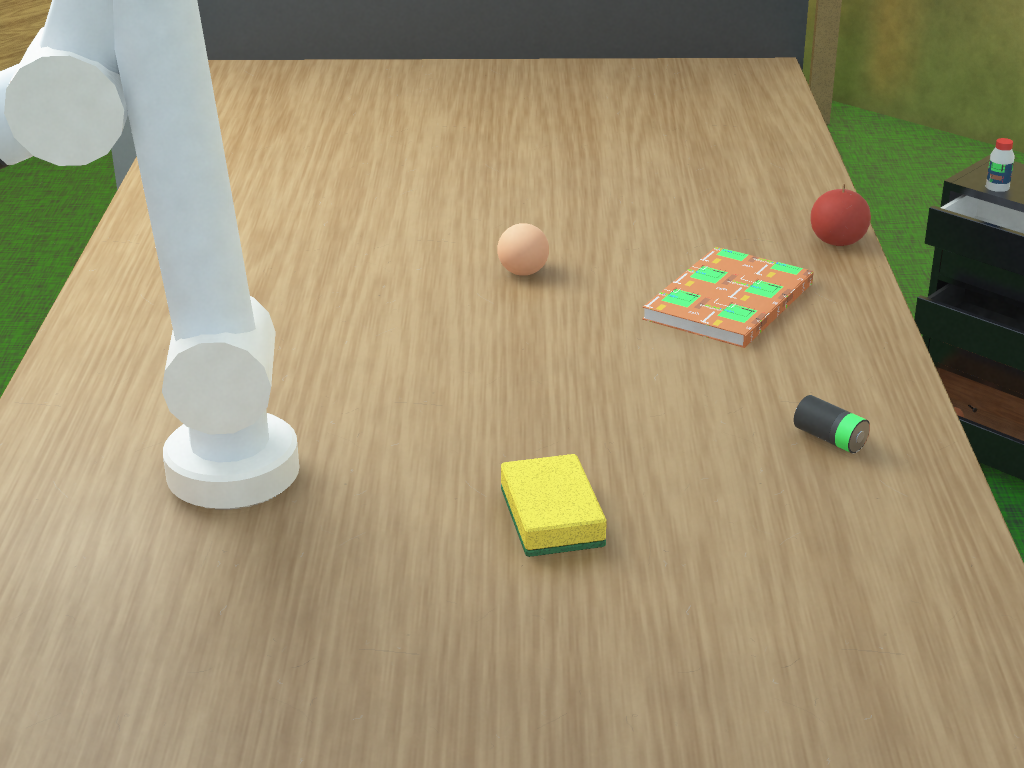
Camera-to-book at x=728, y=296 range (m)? 1.66
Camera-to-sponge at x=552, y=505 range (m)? 1.31
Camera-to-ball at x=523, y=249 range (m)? 1.70
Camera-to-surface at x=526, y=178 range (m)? 1.97
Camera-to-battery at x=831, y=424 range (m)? 1.42
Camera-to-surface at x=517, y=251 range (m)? 1.70
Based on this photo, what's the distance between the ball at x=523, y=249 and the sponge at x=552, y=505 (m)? 0.46
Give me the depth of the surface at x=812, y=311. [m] 1.66
